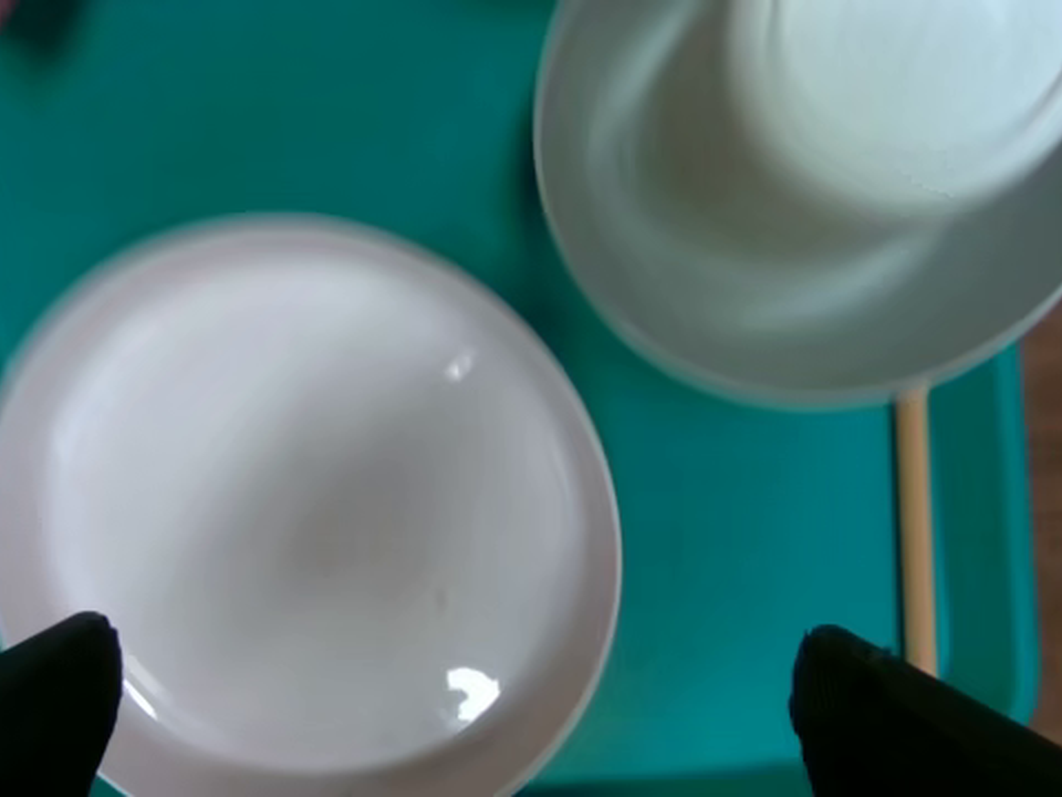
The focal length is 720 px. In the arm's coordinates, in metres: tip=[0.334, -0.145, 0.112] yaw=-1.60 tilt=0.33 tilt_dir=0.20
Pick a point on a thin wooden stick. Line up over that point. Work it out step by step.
Thin wooden stick: at (912, 598)
Spot straight below the gripper: (487, 469)
Gap right in the image ≈ 0.122 m
Gap up in the image ≈ -0.035 m
Image right, in the arm's axes = (cos(yaw), sin(yaw)) = (cos(-1.60), sin(-1.60)) = (-0.029, -1.000)
Image up, in the arm's axes = (-sin(yaw), cos(yaw)) = (1.000, -0.029)
Move = gap right · image right + gap up · image up = 0.122 · (-0.029, -1.000) + (-0.035) · (1.000, -0.029) = (-0.039, -0.121) m
Target = tip + move = (0.334, -0.145) + (-0.039, -0.121) = (0.295, -0.266) m
Length of the move = √((-0.039)² + (-0.121)²) = 0.127 m
Lined up before the move (within 0.02 m)? 0.127 ≥ 0.02, so no
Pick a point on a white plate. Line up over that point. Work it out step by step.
White plate: at (293, 477)
Spot straight below the gripper: (487, 469)
Gap right in the image ≈ -0.057 m
Gap up in the image ≈ -0.005 m
Image right, in the arm's axes = (cos(yaw), sin(yaw)) = (cos(-1.60), sin(-1.60)) = (-0.029, -1.000)
Image up, in the arm's axes = (-sin(yaw), cos(yaw)) = (1.000, -0.029)
Move = gap right · image right + gap up · image up = -0.057 · (-0.029, -1.000) + (-0.005) · (1.000, -0.029) = (-0.003, 0.057) m
Target = tip + move = (0.334, -0.145) + (-0.003, 0.057) = (0.331, -0.088) m
Length of the move = √((-0.003)² + 0.057²) = 0.057 m
Lined up before the move (within 0.02 m)? 0.057 ≥ 0.02, so no
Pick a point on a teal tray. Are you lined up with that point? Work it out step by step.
Teal tray: at (155, 114)
Spot straight below the gripper: (487, 469)
Gap right in the image ≈ -0.094 m
Gap up in the image ≈ 0.097 m
Image right, in the arm's axes = (cos(yaw), sin(yaw)) = (cos(-1.60), sin(-1.60)) = (-0.029, -1.000)
Image up, in the arm's axes = (-sin(yaw), cos(yaw)) = (1.000, -0.029)
Move = gap right · image right + gap up · image up = -0.094 · (-0.029, -1.000) + 0.097 · (1.000, -0.029) = (0.100, 0.091) m
Target = tip + move = (0.334, -0.145) + (0.100, 0.091) = (0.434, -0.054) m
Length of the move = √(0.100² + 0.091²) = 0.135 m
Lined up (within 0.02 m)? 0.135 ≥ 0.02, so no
